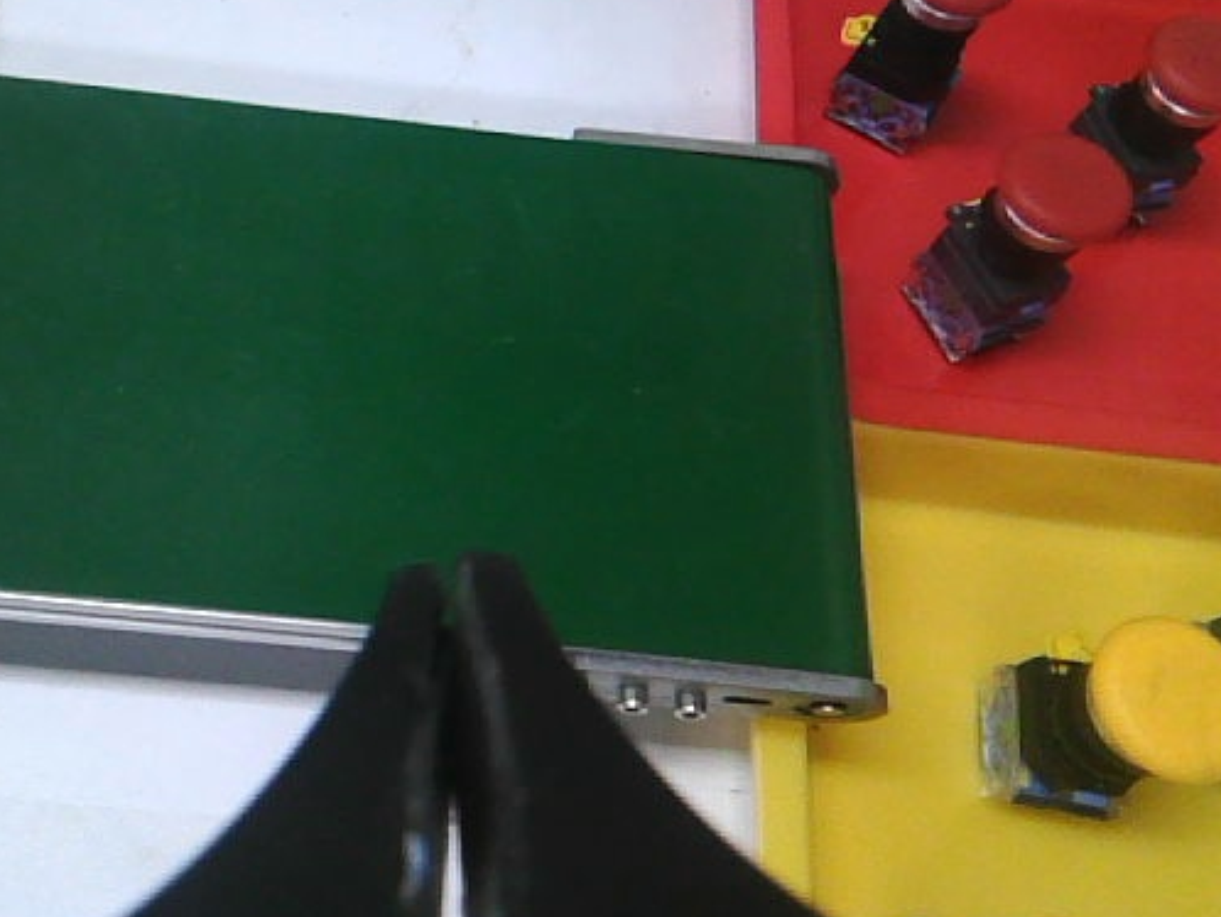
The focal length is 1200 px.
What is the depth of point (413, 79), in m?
0.450
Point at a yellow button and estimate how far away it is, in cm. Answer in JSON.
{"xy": [1160, 675], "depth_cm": 28.2}
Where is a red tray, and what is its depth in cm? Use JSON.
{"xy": [1133, 366], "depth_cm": 40.6}
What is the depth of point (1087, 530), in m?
0.375
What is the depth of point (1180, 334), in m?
0.413
